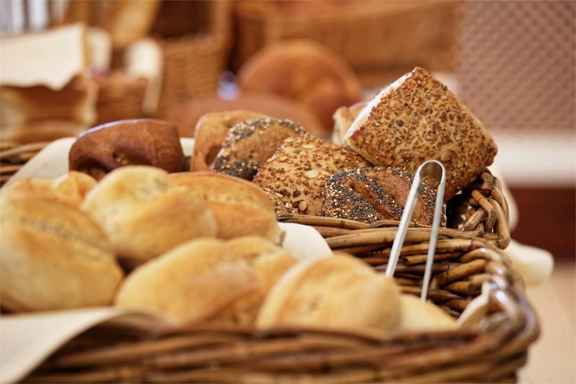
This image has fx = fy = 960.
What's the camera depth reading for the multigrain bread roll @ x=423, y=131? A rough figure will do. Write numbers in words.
Seven hundred sixteen millimetres
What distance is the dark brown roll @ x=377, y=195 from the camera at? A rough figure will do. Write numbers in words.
Six hundred seventy-four millimetres
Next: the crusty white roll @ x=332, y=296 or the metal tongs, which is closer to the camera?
The crusty white roll
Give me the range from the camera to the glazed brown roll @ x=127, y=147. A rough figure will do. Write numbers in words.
Seven hundred fifty-seven millimetres
